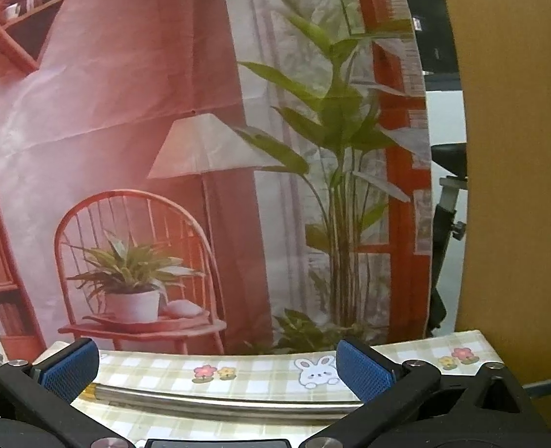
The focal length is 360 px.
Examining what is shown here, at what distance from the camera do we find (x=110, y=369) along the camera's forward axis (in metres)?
0.67

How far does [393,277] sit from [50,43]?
104.5 cm

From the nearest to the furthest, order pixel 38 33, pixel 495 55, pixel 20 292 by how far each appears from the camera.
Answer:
1. pixel 495 55
2. pixel 38 33
3. pixel 20 292

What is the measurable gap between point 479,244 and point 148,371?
2.363 feet

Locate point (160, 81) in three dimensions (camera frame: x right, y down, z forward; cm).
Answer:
(-25.0, -32.7, 75.4)

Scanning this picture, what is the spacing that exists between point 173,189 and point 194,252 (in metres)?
0.16

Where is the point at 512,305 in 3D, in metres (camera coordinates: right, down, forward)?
(0.453, 0.139, 0.571)

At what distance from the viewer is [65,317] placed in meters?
0.90

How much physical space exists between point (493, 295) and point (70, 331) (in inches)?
42.86

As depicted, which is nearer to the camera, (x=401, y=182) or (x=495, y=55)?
(x=495, y=55)

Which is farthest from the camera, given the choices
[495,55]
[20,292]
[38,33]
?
[20,292]

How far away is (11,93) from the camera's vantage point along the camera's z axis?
0.74 meters

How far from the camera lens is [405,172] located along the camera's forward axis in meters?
0.82

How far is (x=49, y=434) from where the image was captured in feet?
0.16

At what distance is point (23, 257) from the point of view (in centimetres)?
85.2

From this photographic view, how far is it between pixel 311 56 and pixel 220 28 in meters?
0.21

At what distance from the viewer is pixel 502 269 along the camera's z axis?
59.1cm

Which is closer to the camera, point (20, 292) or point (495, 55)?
point (495, 55)

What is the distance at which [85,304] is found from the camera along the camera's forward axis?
895 mm

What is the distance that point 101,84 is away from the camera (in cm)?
74.9

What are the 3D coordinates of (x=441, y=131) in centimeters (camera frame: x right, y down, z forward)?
(62.6, -34.9, 123.9)

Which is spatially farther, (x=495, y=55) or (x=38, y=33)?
(x=38, y=33)

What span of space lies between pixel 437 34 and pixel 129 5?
1.12 m
